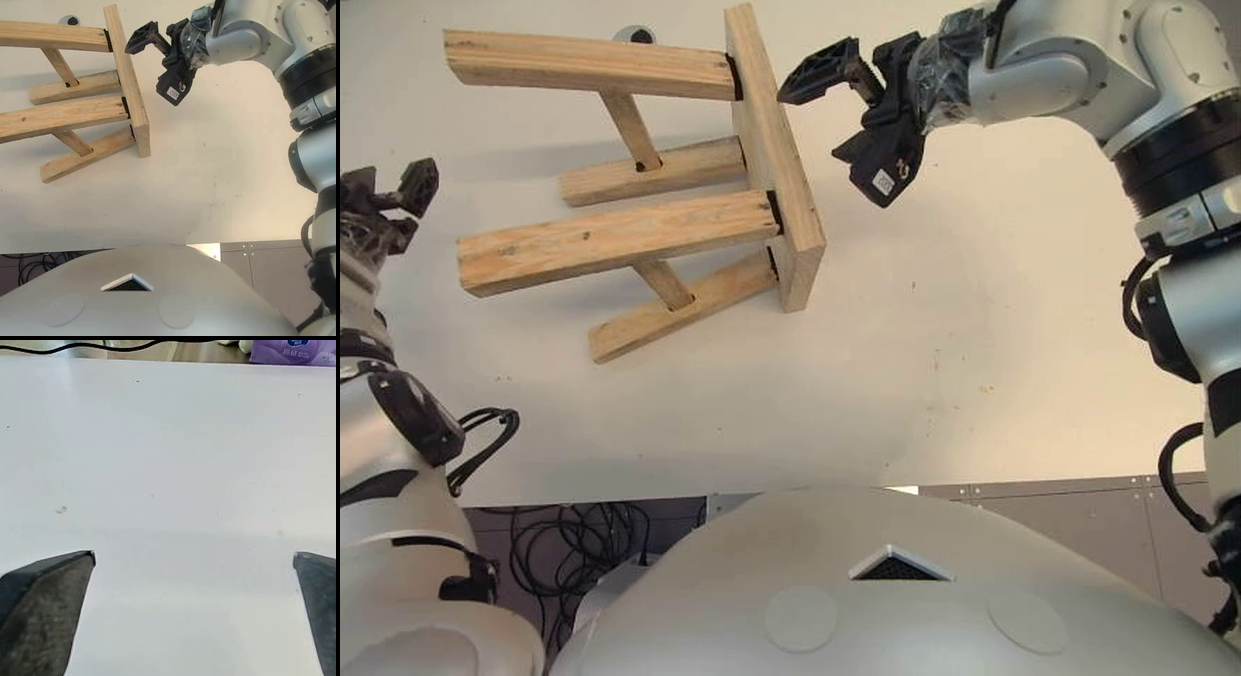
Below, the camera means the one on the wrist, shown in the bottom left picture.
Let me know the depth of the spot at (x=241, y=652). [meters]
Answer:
0.141 m.
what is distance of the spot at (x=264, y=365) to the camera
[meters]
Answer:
0.388 m.
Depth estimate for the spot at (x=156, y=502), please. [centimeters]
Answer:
22.4 cm.
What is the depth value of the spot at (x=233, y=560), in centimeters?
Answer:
18.3 cm.
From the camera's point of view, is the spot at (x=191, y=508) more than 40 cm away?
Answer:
No.
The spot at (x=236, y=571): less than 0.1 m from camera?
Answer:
No.
